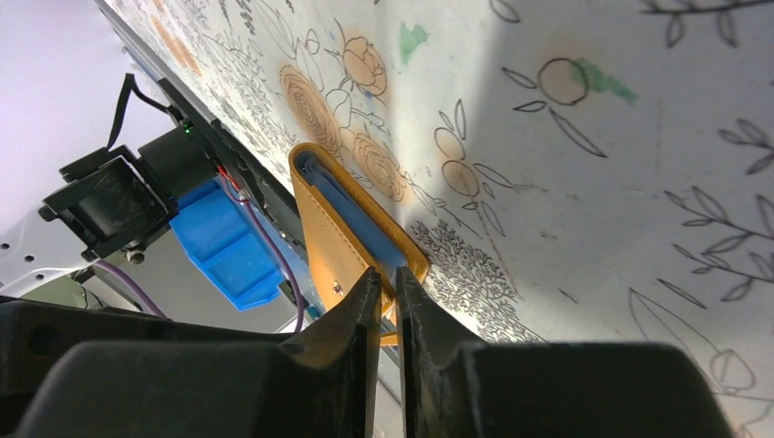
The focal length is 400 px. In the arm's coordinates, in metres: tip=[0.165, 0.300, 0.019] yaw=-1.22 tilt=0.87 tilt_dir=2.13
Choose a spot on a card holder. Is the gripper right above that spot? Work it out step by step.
Card holder: pixel (356, 239)
Spot straight below the gripper: (392, 269)
Offset right in the image ≈ -0.017 m
Offset up in the image ≈ 0.002 m
Image right, in the arm's axes = (cos(yaw), sin(yaw)) = (cos(-1.22), sin(-1.22)) = (0.344, -0.939)
Image up, in the arm's axes = (-sin(yaw), cos(yaw)) = (0.939, 0.344)
Move = offset right × image right + offset up × image up = -0.017 × (0.344, -0.939) + 0.002 × (0.939, 0.344) = (-0.004, 0.017) m
Goal = tip + move = (0.165, 0.300) + (-0.004, 0.017) = (0.161, 0.317) m
Distance to move = √((-0.004)² + 0.017²) = 0.017 m
Lined up (within 0.02 m)? 0.017 < 0.02, so yes
